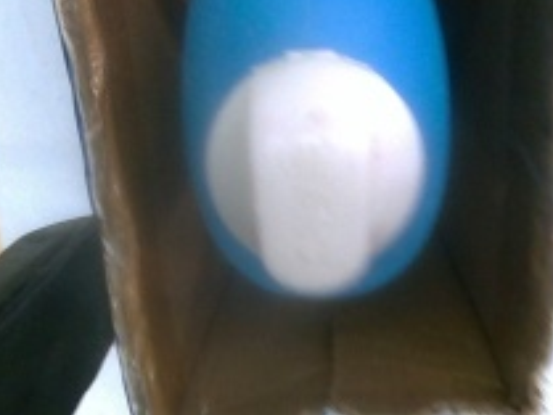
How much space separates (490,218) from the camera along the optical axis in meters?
0.144

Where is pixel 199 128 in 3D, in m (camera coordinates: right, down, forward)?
(-0.015, -0.015, 0.110)

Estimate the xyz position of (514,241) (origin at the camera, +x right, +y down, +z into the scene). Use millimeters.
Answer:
(55, 8, 130)

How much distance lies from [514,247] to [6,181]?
269mm

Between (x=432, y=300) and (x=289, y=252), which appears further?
(x=432, y=300)

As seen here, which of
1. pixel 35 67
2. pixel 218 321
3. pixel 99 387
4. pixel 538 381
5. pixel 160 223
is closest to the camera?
pixel 538 381

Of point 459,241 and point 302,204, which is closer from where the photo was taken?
point 302,204

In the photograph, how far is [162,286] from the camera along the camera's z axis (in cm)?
14.7

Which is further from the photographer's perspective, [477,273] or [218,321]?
[218,321]

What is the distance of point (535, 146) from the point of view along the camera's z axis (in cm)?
11.8

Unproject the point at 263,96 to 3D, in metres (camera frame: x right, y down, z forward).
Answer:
(-0.002, -0.019, 0.101)

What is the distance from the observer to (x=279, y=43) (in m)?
0.103

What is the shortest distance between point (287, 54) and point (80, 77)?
4.6 centimetres

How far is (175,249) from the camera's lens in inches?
6.25

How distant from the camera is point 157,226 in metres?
0.148

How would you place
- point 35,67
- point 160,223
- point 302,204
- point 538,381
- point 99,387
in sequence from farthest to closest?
point 99,387
point 35,67
point 160,223
point 538,381
point 302,204

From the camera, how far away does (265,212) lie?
0.106 metres

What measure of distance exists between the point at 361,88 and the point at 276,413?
0.264ft

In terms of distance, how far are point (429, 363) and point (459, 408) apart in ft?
0.053

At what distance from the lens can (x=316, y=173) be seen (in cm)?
10.1

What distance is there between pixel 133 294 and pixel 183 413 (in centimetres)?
3.5

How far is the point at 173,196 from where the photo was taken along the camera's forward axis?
161 mm

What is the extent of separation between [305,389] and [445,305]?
50mm
